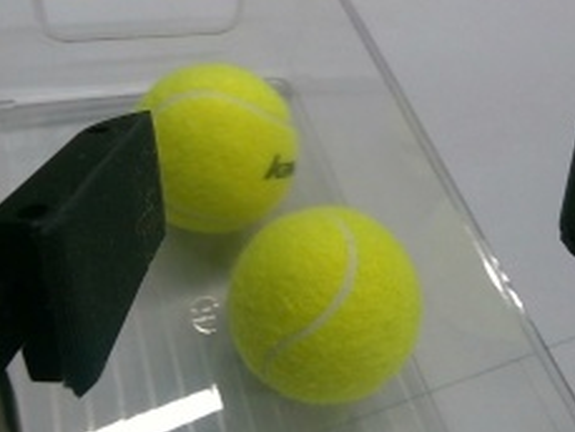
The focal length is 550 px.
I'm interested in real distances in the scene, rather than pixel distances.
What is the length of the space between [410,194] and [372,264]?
0.068 metres

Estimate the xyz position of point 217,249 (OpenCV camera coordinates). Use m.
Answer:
(-0.029, 0.014, 0.236)

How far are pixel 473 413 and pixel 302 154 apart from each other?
0.142 meters

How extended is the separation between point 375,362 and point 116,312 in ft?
0.339

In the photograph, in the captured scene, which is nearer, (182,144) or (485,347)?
(182,144)

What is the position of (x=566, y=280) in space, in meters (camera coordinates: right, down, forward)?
(0.138, 0.032, 0.261)

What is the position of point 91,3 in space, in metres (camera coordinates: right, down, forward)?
(-0.107, -0.117, 0.304)

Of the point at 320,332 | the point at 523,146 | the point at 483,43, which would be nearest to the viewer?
the point at 320,332

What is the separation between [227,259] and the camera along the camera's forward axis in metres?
0.234

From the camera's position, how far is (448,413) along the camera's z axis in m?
0.214

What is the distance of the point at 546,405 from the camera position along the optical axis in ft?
0.501

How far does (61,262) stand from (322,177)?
203 mm

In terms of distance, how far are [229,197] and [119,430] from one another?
0.289 ft

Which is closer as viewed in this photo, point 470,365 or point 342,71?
point 470,365

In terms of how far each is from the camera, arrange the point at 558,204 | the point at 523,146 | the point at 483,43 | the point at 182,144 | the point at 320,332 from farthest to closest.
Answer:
the point at 483,43, the point at 523,146, the point at 558,204, the point at 182,144, the point at 320,332

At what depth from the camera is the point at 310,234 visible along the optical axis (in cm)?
17.3

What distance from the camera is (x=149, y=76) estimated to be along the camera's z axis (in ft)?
0.946

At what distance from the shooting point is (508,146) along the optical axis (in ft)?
1.009

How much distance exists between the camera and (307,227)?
0.576 feet

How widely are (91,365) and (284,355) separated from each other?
0.095 metres

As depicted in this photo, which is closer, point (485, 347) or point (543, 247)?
point (485, 347)

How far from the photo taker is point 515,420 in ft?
0.671

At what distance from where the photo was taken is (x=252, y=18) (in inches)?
10.76
